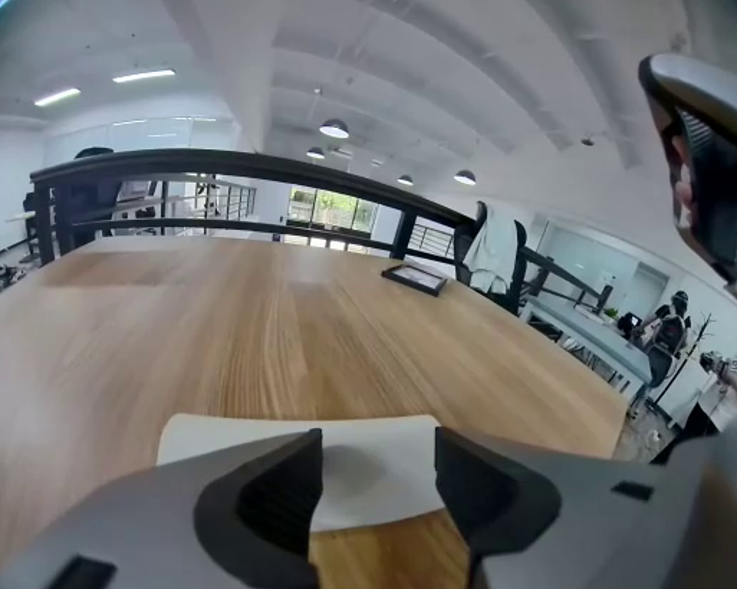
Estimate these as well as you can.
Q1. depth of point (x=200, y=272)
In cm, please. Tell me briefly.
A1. The range from the camera to point (x=200, y=272) is 33.8 centimeters.

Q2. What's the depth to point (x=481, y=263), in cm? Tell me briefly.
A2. The estimated depth of point (x=481, y=263) from the camera is 85.3 centimeters.

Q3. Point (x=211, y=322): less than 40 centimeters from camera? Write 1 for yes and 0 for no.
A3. 1

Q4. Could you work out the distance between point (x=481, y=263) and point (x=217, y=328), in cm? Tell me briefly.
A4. The direct distance between point (x=481, y=263) and point (x=217, y=328) works out to 92.5 centimeters.

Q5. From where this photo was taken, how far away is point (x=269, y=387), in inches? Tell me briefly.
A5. The z-distance from the camera to point (x=269, y=387) is 6.3 inches.

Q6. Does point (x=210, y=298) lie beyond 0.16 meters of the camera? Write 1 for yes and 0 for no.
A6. 1

